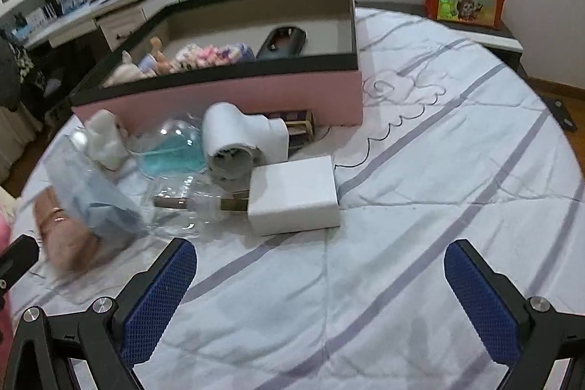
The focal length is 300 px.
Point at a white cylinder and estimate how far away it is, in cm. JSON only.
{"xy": [238, 136], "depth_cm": 16.1}
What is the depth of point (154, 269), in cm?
8.1
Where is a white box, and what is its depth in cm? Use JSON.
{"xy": [293, 196], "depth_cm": 16.0}
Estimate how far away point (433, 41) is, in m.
0.299
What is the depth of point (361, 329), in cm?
12.3
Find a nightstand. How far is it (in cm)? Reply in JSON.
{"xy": [493, 33], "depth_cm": 98.5}
